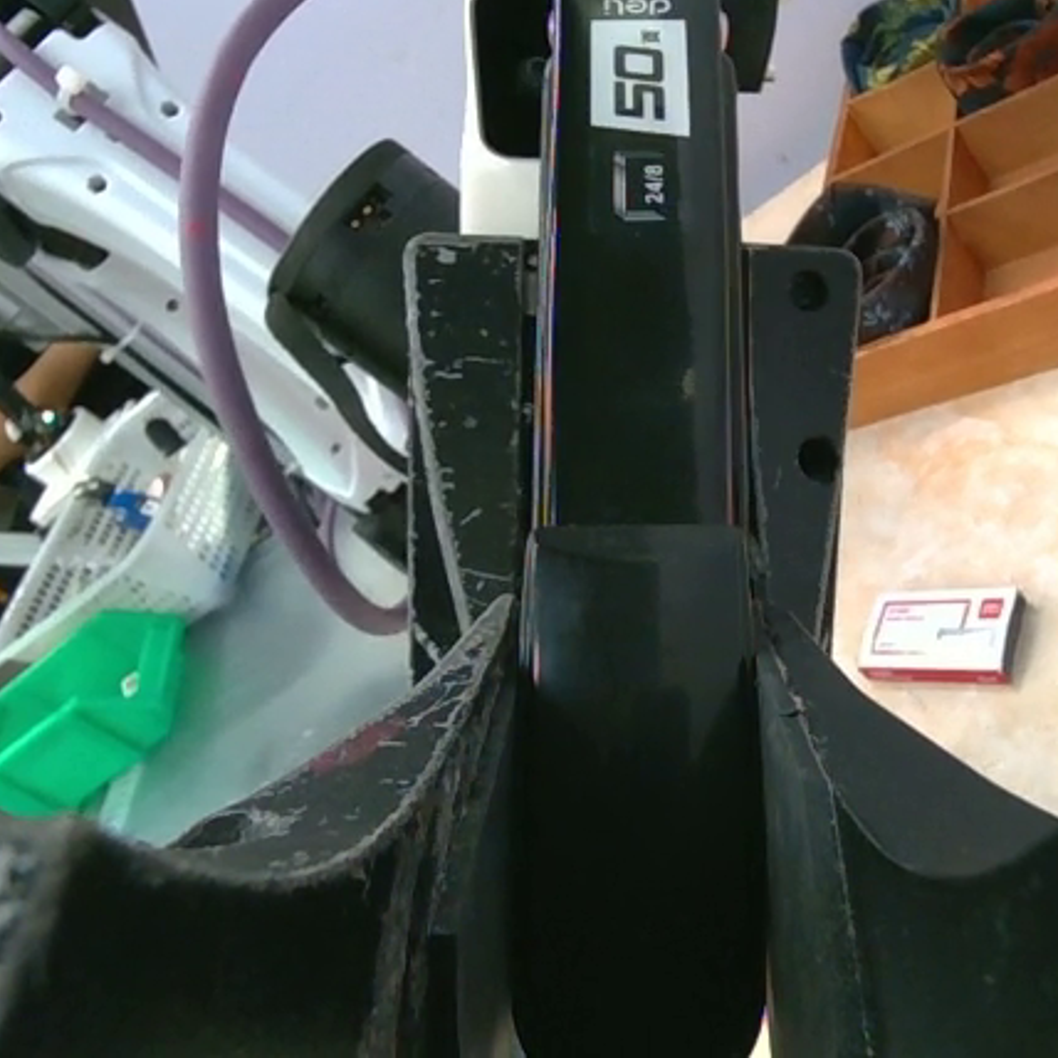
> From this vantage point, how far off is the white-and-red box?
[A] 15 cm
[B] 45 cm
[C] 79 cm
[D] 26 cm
B
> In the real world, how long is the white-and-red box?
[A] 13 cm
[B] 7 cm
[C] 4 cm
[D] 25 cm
B
